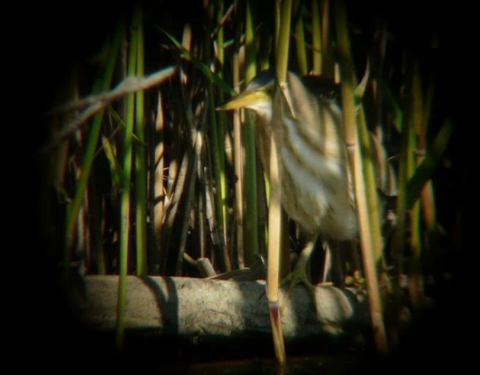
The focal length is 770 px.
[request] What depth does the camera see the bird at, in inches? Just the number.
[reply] 35.9
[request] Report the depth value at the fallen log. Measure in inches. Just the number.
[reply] 31.4
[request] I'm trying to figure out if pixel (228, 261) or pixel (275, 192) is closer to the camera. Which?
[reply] pixel (275, 192)
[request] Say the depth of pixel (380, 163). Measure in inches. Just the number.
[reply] 37.5
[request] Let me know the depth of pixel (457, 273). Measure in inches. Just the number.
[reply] 35.1
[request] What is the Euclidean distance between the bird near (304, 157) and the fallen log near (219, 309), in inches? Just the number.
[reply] 8.7
